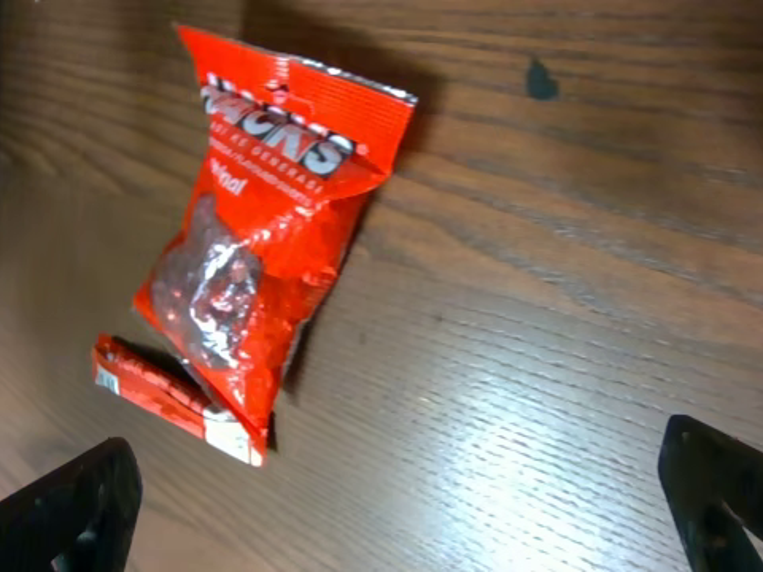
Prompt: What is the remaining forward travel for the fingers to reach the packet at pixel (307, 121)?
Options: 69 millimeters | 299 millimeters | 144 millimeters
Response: 144 millimeters

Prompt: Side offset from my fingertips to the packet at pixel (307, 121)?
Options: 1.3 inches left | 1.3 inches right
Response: 1.3 inches left

